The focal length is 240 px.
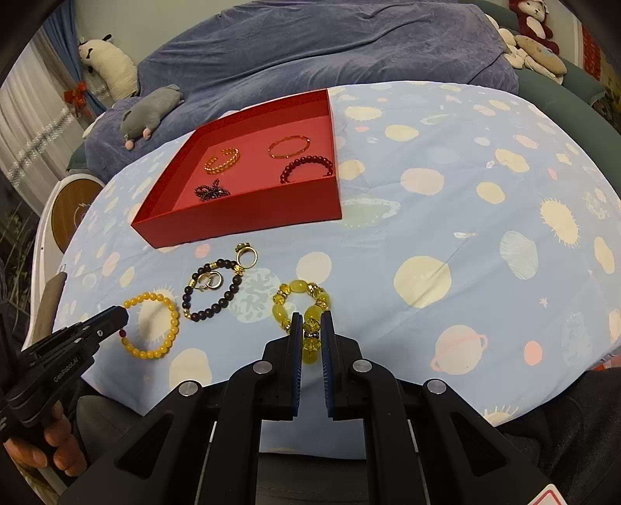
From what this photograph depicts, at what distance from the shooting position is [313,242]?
0.692 ft

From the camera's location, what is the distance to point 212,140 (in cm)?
37.8

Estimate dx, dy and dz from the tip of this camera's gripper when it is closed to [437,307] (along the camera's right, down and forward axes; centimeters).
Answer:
(8.8, -0.4, 2.3)

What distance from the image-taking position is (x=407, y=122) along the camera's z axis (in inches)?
11.47

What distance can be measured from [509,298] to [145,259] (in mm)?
394

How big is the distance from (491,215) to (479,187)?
0.129ft

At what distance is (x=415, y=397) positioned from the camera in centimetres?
6.4

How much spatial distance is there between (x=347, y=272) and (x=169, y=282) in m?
0.188

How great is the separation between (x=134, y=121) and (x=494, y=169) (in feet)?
4.493

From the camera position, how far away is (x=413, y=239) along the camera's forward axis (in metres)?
0.188

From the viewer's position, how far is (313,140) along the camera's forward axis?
0.306 metres

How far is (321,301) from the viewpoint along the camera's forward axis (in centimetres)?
17.7

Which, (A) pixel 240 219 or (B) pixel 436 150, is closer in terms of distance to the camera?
(A) pixel 240 219

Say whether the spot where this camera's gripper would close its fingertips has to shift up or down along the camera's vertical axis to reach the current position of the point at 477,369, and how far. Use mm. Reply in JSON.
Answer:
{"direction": "down", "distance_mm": 36}

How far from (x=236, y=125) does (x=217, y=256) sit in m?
0.267

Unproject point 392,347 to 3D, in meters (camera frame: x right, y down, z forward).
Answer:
(0.053, 0.057, 0.147)

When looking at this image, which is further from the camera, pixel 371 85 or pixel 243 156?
pixel 371 85

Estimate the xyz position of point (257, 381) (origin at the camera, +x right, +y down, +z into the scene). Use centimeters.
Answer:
(-1.7, 3.7, 6.7)

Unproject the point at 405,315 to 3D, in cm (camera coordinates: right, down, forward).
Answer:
(6.5, 3.8, 15.7)

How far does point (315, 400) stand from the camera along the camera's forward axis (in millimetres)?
140

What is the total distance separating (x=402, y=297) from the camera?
0.539 ft

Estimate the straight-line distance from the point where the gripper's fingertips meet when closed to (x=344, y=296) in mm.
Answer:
54

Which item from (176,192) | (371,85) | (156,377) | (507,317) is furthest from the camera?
(371,85)

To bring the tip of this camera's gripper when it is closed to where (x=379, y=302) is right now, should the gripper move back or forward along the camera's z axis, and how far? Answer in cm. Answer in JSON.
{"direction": "forward", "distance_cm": 3.8}

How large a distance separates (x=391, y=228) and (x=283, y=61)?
48.69 inches

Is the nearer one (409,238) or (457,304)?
(457,304)

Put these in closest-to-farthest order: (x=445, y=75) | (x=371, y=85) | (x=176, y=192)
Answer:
(x=176, y=192) → (x=371, y=85) → (x=445, y=75)
